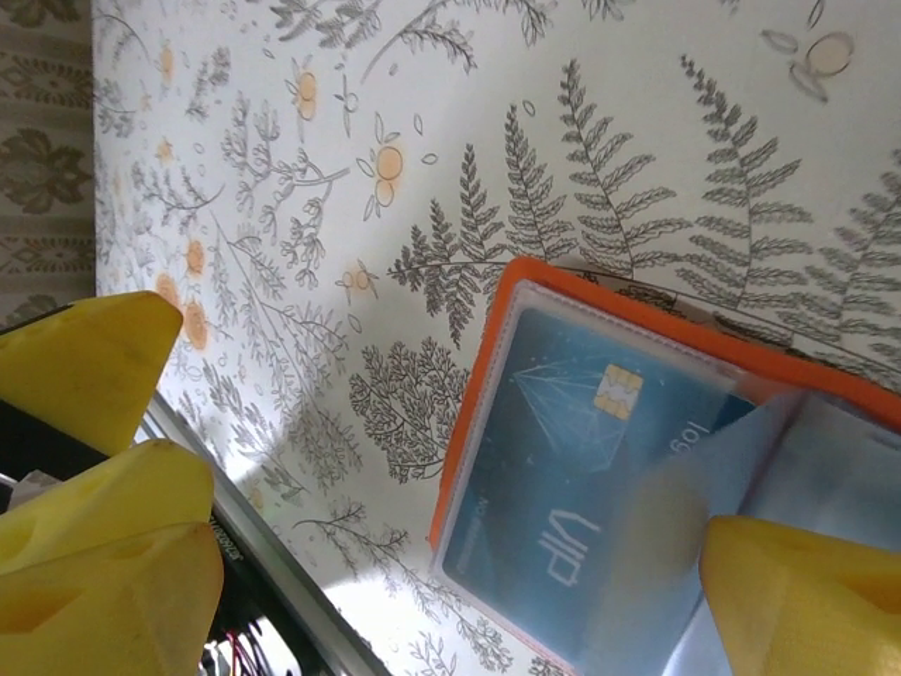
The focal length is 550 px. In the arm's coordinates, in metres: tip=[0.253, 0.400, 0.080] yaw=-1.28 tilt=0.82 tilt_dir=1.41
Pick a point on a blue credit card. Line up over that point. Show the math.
Blue credit card: at (589, 409)
Spot straight below the gripper: (598, 475)
Error right in the picture ≈ -0.003 m
Error up in the picture ≈ 0.015 m
Picture right, in the arm's axes = (cos(yaw), sin(yaw)) = (cos(-1.28), sin(-1.28)) = (0.287, -0.958)
Picture up, in the arm's axes = (-sin(yaw), cos(yaw)) = (0.958, 0.287)
Move = error right * picture right + error up * picture up = -0.003 * (0.287, -0.958) + 0.015 * (0.958, 0.287) = (0.014, 0.007) m
Target = tip + move = (0.253, 0.400) + (0.014, 0.007) = (0.267, 0.407) m
Distance to move = sqrt(0.014^2 + 0.007^2) = 0.016 m
Lined up before the move (within 0.02 m)? 0.016 < 0.02, so yes
